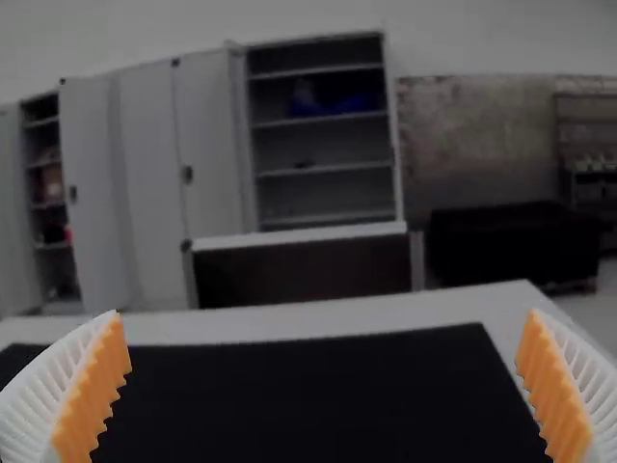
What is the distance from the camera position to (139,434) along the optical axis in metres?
0.61

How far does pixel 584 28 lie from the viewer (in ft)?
11.89

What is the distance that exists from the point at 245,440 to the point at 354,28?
364.8 centimetres

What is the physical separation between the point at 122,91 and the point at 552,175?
11.394 feet

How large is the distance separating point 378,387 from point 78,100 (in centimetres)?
353.7

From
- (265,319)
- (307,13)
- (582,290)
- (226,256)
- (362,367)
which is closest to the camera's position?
(362,367)

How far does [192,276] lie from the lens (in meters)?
1.81

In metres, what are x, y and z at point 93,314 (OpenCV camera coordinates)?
(-1.660, 0.550, 3.655)

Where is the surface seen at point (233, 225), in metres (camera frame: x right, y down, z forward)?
(-0.581, -0.115, 3.773)

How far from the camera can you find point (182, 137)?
3.71 meters

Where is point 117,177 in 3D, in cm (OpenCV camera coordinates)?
(-152.6, -48.8, 383.3)

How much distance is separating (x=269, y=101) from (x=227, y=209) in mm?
898

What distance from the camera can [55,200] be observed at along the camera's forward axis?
411.2 centimetres

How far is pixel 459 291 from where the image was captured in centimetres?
114.9

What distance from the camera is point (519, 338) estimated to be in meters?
0.83

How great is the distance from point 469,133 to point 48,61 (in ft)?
12.04

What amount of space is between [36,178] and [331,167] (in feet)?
8.63

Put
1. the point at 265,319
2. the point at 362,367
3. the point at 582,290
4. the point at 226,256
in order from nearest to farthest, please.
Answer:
the point at 362,367
the point at 265,319
the point at 226,256
the point at 582,290

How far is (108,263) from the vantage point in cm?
378.7

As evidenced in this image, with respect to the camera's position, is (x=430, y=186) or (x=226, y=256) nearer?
(x=226, y=256)

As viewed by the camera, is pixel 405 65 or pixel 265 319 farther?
pixel 405 65

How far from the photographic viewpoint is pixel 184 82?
363.9cm

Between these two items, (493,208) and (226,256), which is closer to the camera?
(226,256)
